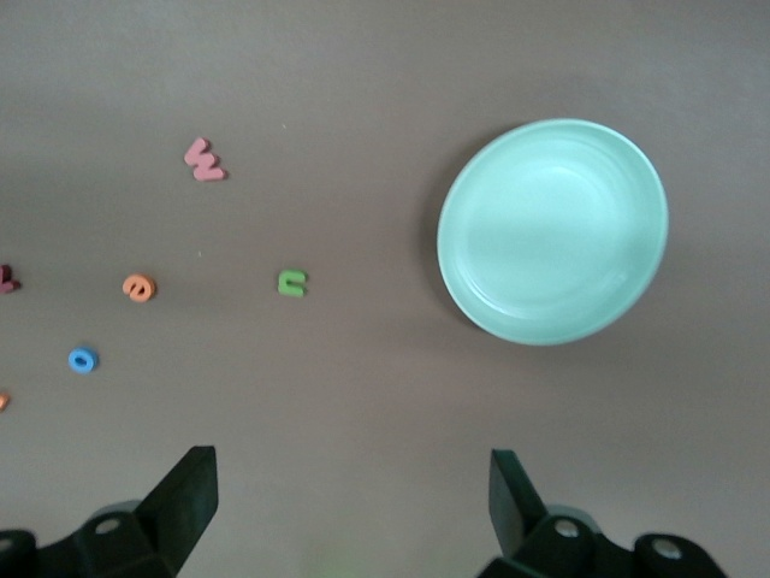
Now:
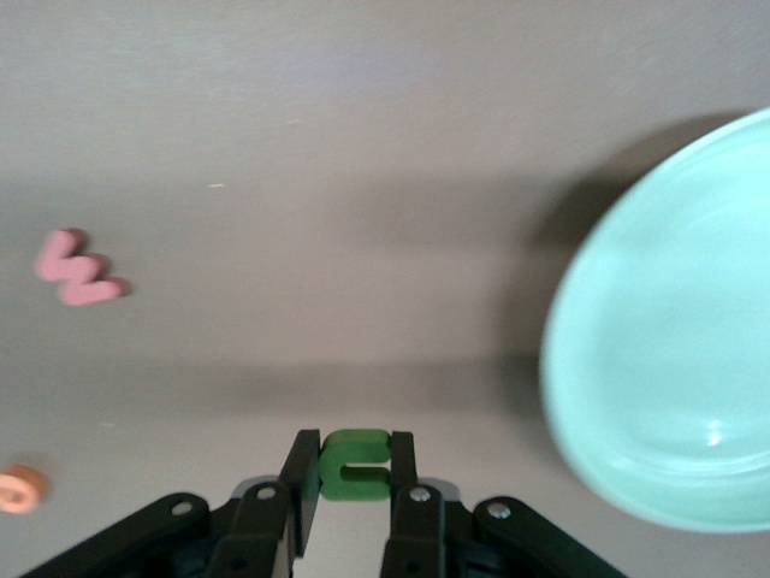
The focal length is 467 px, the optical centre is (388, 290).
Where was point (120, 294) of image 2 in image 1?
[223, 177]
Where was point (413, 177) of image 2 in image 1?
[384, 135]
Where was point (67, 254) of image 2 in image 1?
[200, 151]
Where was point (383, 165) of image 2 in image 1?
[369, 127]
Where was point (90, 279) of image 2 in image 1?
[209, 167]
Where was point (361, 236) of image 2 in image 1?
[354, 162]
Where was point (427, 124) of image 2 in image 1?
[394, 109]
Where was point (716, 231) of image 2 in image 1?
[530, 182]
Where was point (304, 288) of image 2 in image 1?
[321, 186]
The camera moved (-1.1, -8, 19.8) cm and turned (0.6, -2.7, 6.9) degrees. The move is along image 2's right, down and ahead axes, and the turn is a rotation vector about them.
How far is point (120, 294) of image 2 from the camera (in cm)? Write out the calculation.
Match in image 1: (223, 177)
Lens distortion: small
With the camera's turn undone = (223, 177) rotated by (-0.6, 2.7, -6.9) degrees = (236, 203)
Disparity in x = 236 - 120 = 116 px
Pixels from centre = 236 - 388 = -152 px
Depth = (focal length * move right - pixels from centre * move ahead) / disparity = (467 * (-1.1) - (-152) * 19.8) / 116 = (-513.7 - (-3009.6)) / 116 = 2495.9 / 116 = 21.5 cm
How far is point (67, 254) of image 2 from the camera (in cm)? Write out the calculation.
Match in image 1: (200, 151)
Lens distortion: small
With the camera's turn undone = (200, 151) rotated by (-0.6, 2.7, -6.9) degrees = (211, 181)
Disparity in x = 211 - 67 = 144 px
Pixels from centre = 211 - 388 = -177 px
Depth = (focal length * move right - pixels from centre * move ahead) / disparity = (467 * (-1.1) - (-177) * 19.8) / 144 = (-513.7 - (-3504.6)) / 144 = 2990.9 / 144 = 20.8 cm
